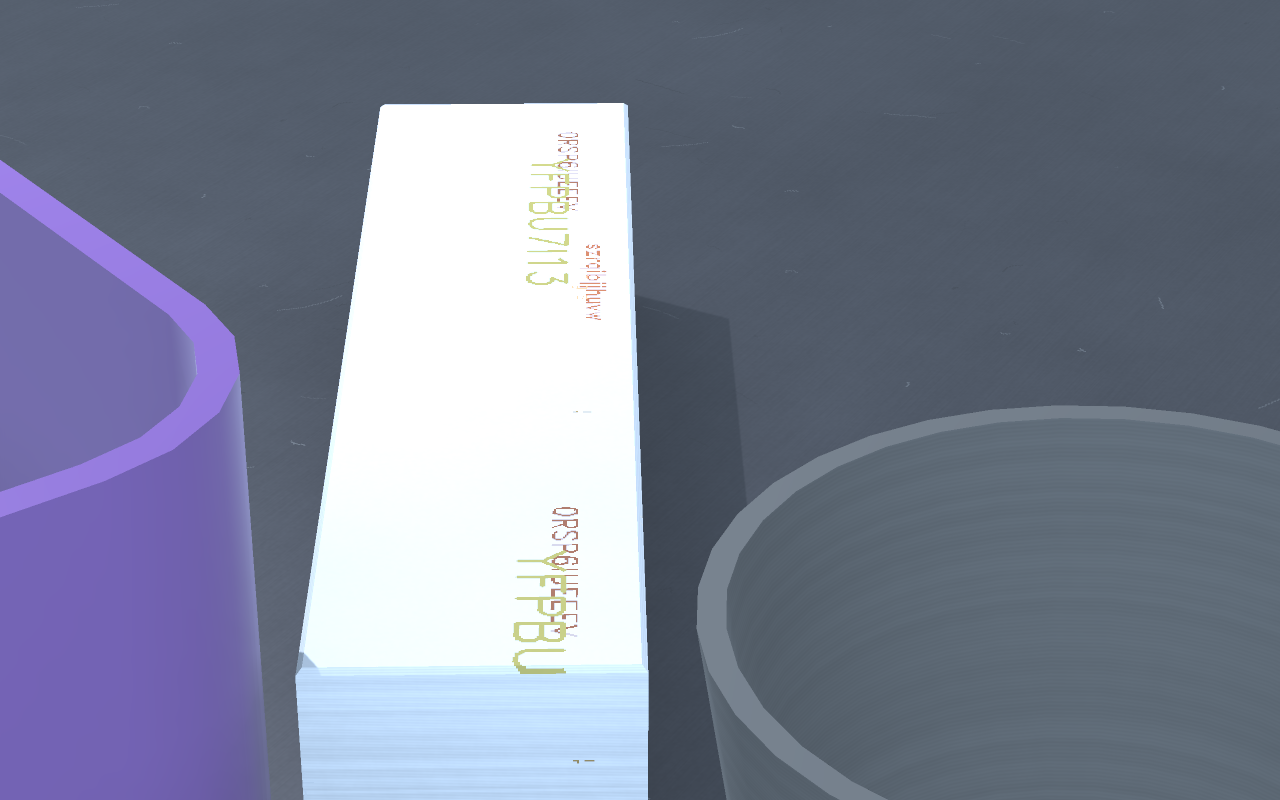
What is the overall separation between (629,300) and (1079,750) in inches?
5.49

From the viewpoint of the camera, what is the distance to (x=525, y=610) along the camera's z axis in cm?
38.7

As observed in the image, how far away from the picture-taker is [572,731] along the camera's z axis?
0.380m

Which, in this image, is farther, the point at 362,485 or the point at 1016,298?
the point at 1016,298

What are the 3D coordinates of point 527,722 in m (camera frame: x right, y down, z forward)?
(-0.014, 0.041, 0.379)

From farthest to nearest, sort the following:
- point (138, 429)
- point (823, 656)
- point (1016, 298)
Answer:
point (1016, 298), point (138, 429), point (823, 656)

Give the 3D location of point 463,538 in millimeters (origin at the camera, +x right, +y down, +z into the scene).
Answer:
(-24, 19, 403)

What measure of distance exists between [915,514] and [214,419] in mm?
84

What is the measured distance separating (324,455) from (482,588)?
11.5cm

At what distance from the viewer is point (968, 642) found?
0.344m

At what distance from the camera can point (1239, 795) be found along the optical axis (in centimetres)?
34.6

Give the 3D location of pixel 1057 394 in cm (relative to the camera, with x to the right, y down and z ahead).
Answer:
(7.3, -0.1, 52.0)

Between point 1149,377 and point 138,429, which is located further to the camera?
point 1149,377

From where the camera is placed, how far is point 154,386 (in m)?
0.385

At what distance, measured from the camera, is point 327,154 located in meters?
0.610

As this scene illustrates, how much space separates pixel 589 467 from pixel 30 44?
11.40 inches

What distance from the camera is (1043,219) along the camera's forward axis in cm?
58.3

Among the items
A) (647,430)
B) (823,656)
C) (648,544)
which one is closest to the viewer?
(823,656)

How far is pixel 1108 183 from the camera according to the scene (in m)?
0.598

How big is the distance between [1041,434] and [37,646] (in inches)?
4.64

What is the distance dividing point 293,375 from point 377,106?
0.398 feet

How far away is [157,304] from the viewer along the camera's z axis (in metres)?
0.377

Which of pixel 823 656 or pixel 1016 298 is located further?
pixel 1016 298
